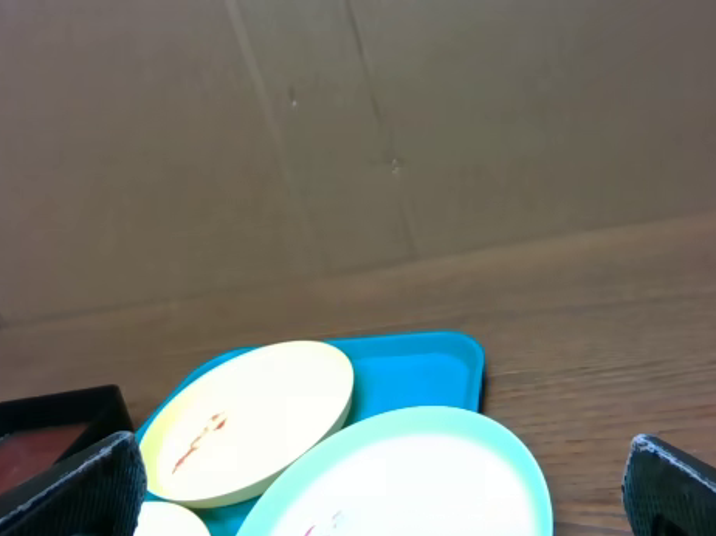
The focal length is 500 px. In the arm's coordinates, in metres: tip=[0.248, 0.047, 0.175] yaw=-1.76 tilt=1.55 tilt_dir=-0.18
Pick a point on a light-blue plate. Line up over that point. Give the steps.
Light-blue plate: pixel (409, 488)
Where the gripper would land: below the image
Gap right in the image: about -0.033 m
Gap up in the image: about 0.150 m
Image right, in the arm's axes = (cos(yaw), sin(yaw)) = (cos(-1.76), sin(-1.76)) = (-0.188, -0.982)
Image up, in the arm's axes = (-sin(yaw), cos(yaw)) = (0.982, -0.188)
Move = gap right * image right + gap up * image up = -0.033 * (-0.188, -0.982) + 0.150 * (0.982, -0.188) = (0.154, 0.004) m
New position = tip + move = (0.248, 0.047) + (0.154, 0.004) = (0.402, 0.051) m
Length of the move = sqrt(0.154^2 + 0.004^2) = 0.154 m
Lined up before moving (within 0.02 m)? 0.154 >= 0.02, so no
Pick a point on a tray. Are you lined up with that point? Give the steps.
Tray: pixel (431, 364)
Where the gripper would land: below the image
Gap right in the image: about -0.010 m
Gap up in the image: about 0.281 m
Image right, in the arm's axes = (cos(yaw), sin(yaw)) = (cos(-1.76), sin(-1.76)) = (-0.188, -0.982)
Image up, in the arm's axes = (-sin(yaw), cos(yaw)) = (0.982, -0.188)
Move = gap right * image right + gap up * image up = -0.010 * (-0.188, -0.982) + 0.281 * (0.982, -0.188) = (0.278, -0.043) m
New position = tip + move = (0.248, 0.047) + (0.278, -0.043) = (0.526, 0.004) m
Length of the move = sqrt(0.278^2 + (-0.043)^2) = 0.281 m
Lined up (within 0.02 m)? 0.281 >= 0.02, so no
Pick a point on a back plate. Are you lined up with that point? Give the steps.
Back plate: pixel (254, 419)
Where the gripper would land: below the image
Gap right in the image: about -0.166 m
Gap up in the image: about 0.259 m
Image right, in the arm's axes = (cos(yaw), sin(yaw)) = (cos(-1.76), sin(-1.76)) = (-0.188, -0.982)
Image up, in the arm's axes = (-sin(yaw), cos(yaw)) = (0.982, -0.188)
Move = gap right * image right + gap up * image up = -0.166 * (-0.188, -0.982) + 0.259 * (0.982, -0.188) = (0.286, 0.114) m
New position = tip + move = (0.248, 0.047) + (0.286, 0.114) = (0.534, 0.161) m
Length of the move = sqrt(0.286^2 + 0.114^2) = 0.308 m
Lined up (within 0.02 m)? 0.308 >= 0.02, so no
